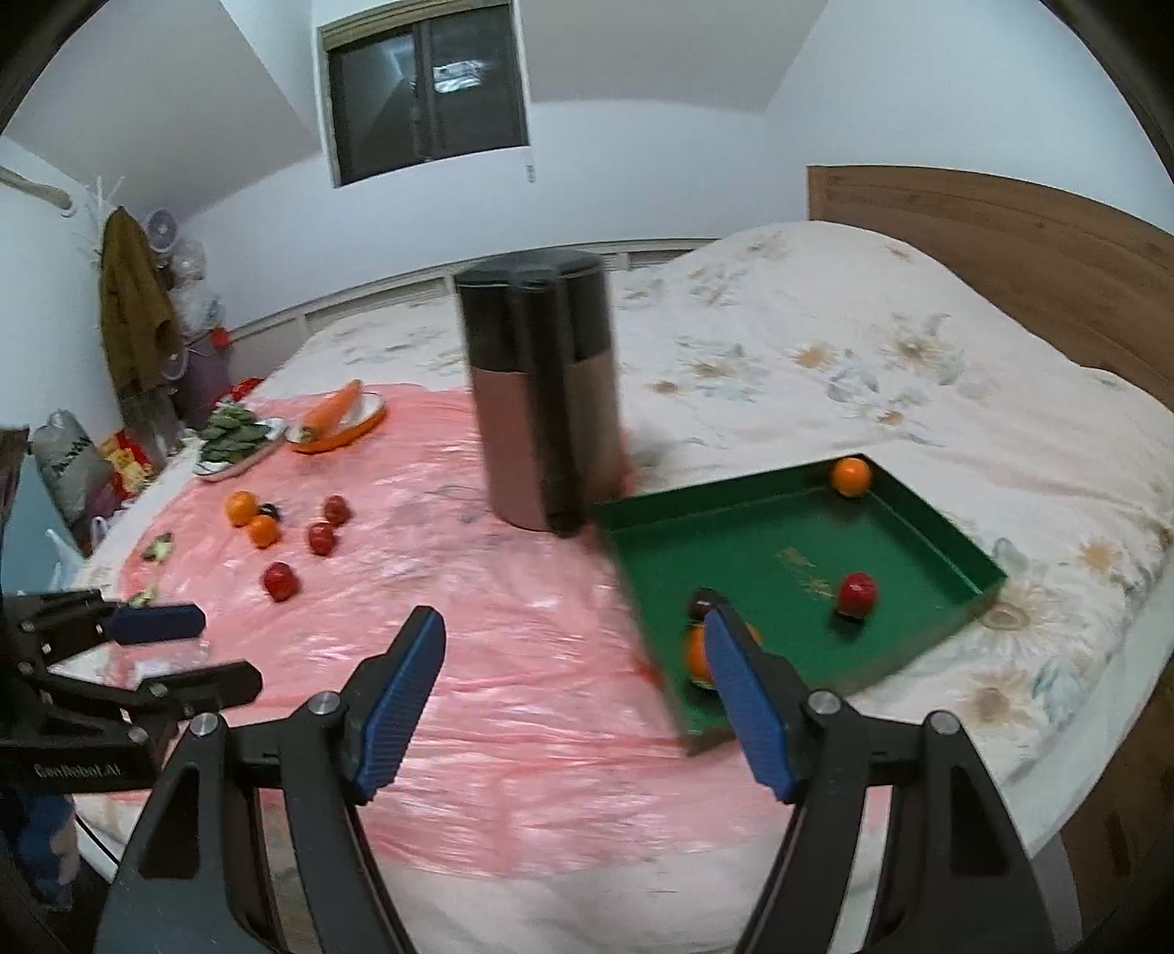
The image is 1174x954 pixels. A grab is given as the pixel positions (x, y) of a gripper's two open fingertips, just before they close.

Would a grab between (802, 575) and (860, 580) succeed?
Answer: No

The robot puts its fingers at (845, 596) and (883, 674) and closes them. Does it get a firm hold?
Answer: No

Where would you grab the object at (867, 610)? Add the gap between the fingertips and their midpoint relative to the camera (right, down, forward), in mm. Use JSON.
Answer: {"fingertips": [[820, 593], [882, 622]], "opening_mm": 54, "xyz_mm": [200, 82, 274]}

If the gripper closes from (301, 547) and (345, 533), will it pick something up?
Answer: Yes

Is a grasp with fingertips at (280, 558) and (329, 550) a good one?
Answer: No

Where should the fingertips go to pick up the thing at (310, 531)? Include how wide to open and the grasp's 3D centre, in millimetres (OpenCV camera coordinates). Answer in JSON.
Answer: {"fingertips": [[302, 553], [344, 529]], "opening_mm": 52, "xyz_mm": [-251, 48, 401]}

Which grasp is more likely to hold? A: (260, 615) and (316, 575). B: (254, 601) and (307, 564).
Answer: B

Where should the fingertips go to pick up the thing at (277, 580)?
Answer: [[263, 598], [302, 573]]

